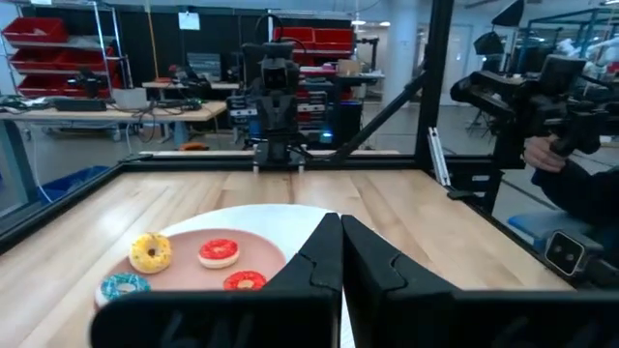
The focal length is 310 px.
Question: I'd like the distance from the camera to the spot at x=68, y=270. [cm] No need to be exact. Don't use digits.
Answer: thirty-eight centimetres

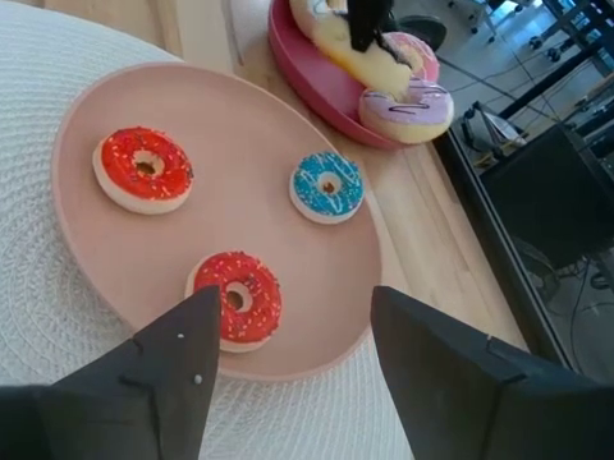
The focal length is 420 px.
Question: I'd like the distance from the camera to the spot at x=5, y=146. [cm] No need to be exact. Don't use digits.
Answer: eighteen centimetres

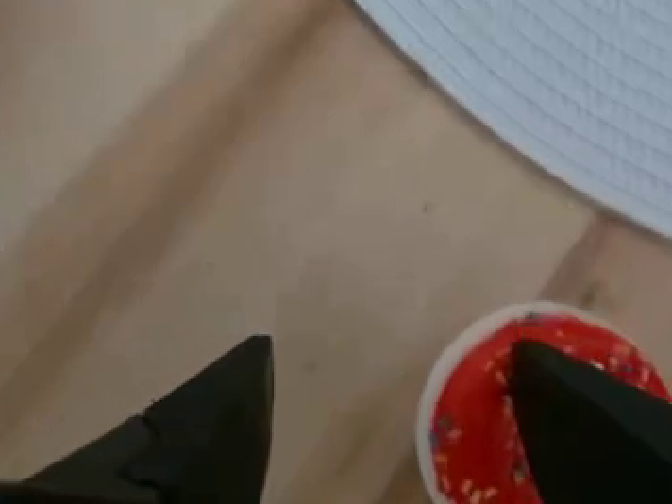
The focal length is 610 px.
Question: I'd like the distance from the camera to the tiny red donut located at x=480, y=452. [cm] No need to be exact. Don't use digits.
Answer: eleven centimetres

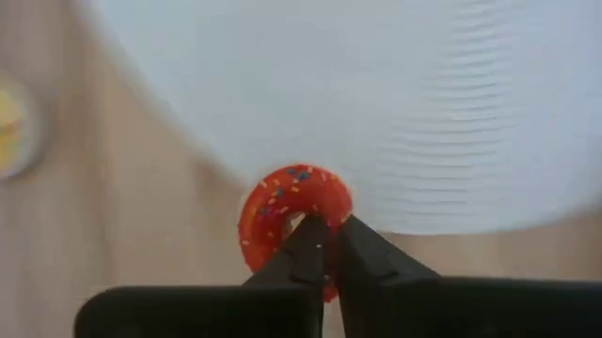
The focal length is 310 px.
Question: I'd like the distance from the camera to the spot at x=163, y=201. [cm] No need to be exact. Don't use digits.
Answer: fifteen centimetres

